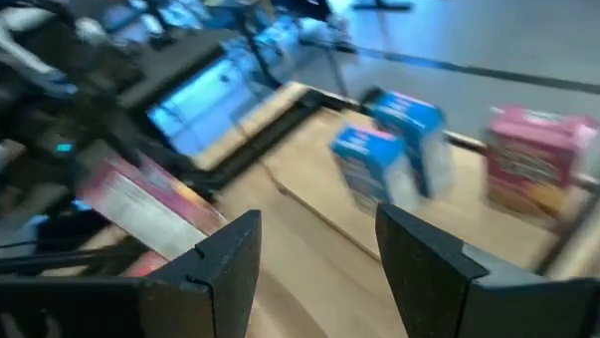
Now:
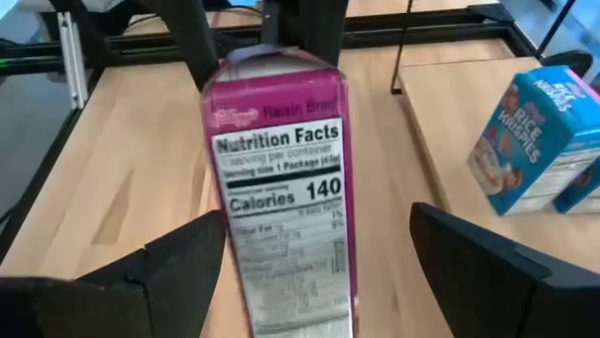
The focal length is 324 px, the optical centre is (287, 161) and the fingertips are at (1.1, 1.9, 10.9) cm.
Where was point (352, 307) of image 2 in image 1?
out of view
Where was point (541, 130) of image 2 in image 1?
[367, 169]
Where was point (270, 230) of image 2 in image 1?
out of view
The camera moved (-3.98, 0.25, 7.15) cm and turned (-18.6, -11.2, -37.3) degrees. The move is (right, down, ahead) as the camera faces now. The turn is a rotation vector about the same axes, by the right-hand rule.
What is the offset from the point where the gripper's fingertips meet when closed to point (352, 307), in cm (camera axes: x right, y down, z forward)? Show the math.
Match in image 1: out of view, so can't triangulate
Depth ≈ 11.6 cm
Right of the camera = (x − centre x) × depth / focal length = (352 − 287) × 11.6 / 324 = 2.3 cm
Down from the camera = (y − centre y) × depth / focal length = (307 − 161) × 11.6 / 324 = 5.2 cm
Offset = (right, down, depth) − fingertips = (2.3, 5.2, 11.6) − (1.1, 1.9, 10.9) = (1.2, 3.3, 0.7) cm
Between the fingers? no
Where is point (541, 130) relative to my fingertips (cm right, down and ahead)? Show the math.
Match in image 1: (367, 169)
Lens distortion: small
With the camera's turn undone = (367, 169) rotated by (18.6, 11.2, 37.3) degrees = (448, 139)
Shift in x = 448 − 541 = -93 px
Pixels from centre = 448 − 287 = 161 px
Depth = (focal length × move right − pixels from centre × move ahead) / shift = (324 × (-3.98) − 161 × 7.15) / (-93) = (-1289.52 − 1151.15) / (-93) = -2440.67 / (-93) = 26.2 cm
Right of the camera ≈ 20.9 cm
Down from the camera ≈ -2.5 cm
Offset = (right, down, depth) − fingertips = (20.9, -2.5, 26.2) − (1.1, 1.9, 10.9) = (19.8, -4.4, 15.3) cm
Between the fingers? no
